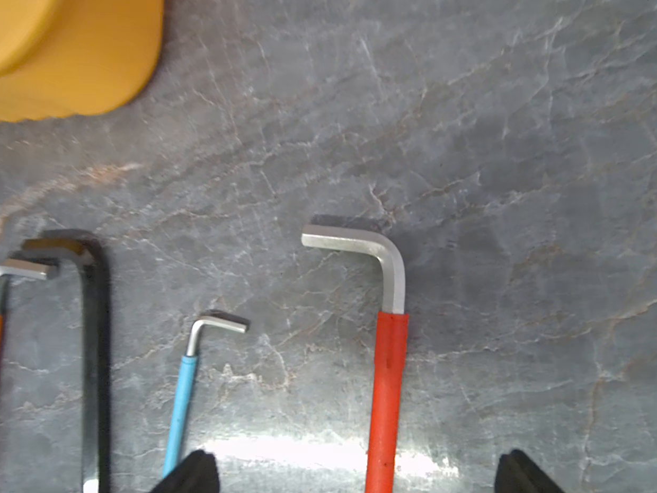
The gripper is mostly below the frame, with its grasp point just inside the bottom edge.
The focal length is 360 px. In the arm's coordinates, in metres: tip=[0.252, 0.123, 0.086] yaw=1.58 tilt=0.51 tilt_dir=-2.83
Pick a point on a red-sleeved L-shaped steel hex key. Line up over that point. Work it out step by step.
Red-sleeved L-shaped steel hex key: pixel (383, 429)
Spot straight below the gripper: (376, 397)
Gap right in the image: about 0.004 m
Gap up in the image: about -0.013 m
Image right, in the arm's axes = (cos(yaw), sin(yaw)) = (cos(1.58), sin(1.58)) = (-0.009, 1.000)
Image up, in the arm's axes = (-sin(yaw), cos(yaw)) = (-1.000, -0.009)
Move = gap right * image right + gap up * image up = 0.004 * (-0.009, 1.000) + (-0.013) * (-1.000, -0.009) = (0.013, 0.004) m
Target = tip + move = (0.252, 0.123) + (0.013, 0.004) = (0.265, 0.127) m
Length of the move = sqrt(0.013^2 + 0.004^2) = 0.014 m
Lined up already (within 0.02 m)? 0.014 < 0.02, so yes
